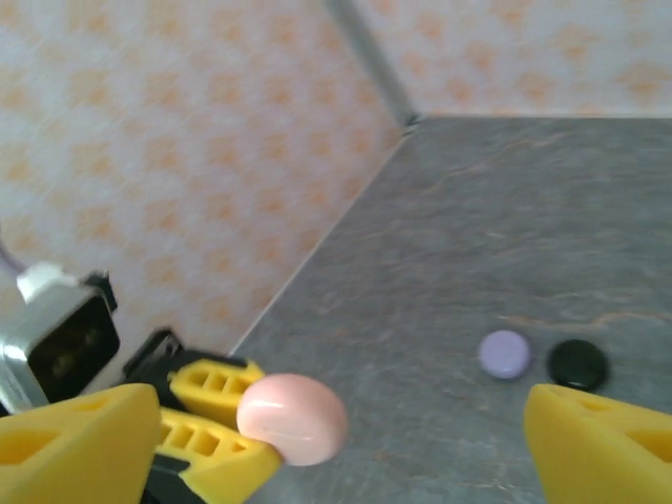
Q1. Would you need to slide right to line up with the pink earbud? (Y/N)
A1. N

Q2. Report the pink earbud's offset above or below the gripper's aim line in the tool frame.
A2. 6.0 centimetres down

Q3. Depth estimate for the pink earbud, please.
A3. 16.6 centimetres

